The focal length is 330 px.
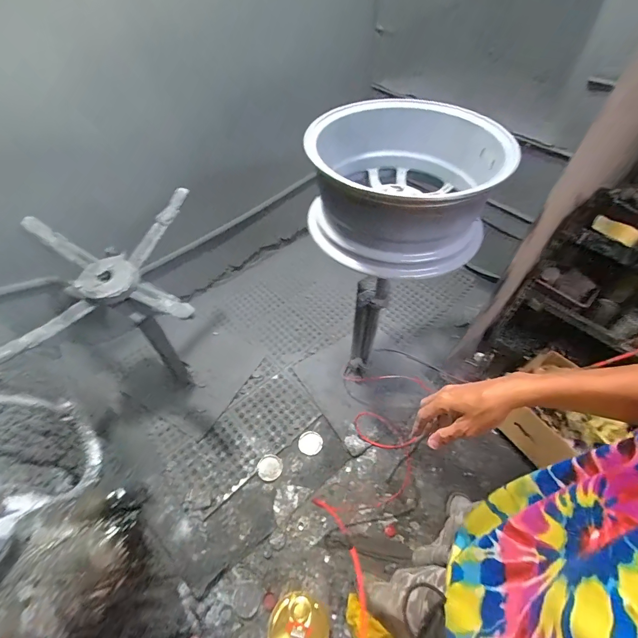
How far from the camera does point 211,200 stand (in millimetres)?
1901

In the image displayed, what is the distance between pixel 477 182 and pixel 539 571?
81.0 cm

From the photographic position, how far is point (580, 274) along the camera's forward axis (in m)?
1.179

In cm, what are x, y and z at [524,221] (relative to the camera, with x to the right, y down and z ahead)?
(90.3, -42.9, 145.6)

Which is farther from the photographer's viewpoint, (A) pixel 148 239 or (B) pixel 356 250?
(A) pixel 148 239

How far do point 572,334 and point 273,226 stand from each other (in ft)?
5.337

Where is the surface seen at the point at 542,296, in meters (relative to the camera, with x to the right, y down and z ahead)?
(0.868, -0.086, 1.290)

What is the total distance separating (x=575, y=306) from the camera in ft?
4.062

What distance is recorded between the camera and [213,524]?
49.04 inches

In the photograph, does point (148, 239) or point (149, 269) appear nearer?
point (148, 239)

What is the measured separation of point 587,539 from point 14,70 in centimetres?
192.4

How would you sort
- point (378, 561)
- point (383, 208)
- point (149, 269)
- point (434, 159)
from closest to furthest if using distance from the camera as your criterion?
point (383, 208) → point (434, 159) → point (378, 561) → point (149, 269)

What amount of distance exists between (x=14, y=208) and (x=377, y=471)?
1.967 meters

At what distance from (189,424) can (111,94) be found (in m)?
1.387

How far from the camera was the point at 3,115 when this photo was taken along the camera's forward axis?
4.191ft

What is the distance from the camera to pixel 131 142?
1452mm

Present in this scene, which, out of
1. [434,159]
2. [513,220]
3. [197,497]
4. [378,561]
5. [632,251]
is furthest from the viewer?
[513,220]

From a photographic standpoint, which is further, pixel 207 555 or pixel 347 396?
pixel 347 396

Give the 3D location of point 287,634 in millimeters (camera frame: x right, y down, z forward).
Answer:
(-86, 870, 915)

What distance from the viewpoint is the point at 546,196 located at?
1.306 meters

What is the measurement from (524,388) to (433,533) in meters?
1.059

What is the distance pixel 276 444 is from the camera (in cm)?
140.9

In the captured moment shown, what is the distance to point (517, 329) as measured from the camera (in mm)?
1527
